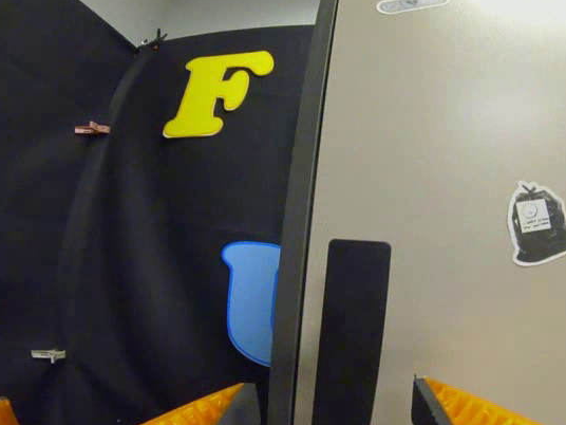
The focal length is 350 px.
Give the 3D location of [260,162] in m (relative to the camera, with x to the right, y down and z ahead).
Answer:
(-0.057, -0.139, 0.817)

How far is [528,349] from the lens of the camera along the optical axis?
139 mm

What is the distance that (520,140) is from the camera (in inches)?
6.68

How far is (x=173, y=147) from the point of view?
3.005ft

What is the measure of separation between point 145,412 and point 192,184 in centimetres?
72.4

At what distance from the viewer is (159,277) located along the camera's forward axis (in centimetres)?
80.8

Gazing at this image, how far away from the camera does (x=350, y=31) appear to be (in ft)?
0.800

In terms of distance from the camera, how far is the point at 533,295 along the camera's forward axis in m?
0.146

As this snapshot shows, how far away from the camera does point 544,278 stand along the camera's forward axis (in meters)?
0.146

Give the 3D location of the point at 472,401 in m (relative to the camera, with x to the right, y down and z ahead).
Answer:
(0.069, 0.081, 0.094)

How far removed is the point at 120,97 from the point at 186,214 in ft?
1.912

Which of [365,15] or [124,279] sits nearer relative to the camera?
[365,15]

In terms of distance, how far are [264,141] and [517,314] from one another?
75.4 centimetres

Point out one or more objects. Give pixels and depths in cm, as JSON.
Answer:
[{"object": "cabinet door", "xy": [529, 265], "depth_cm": 15.2}]

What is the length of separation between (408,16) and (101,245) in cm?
93.1

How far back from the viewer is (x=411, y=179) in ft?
0.638

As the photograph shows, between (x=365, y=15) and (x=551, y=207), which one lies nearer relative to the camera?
(x=551, y=207)

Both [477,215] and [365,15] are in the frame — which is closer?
[477,215]
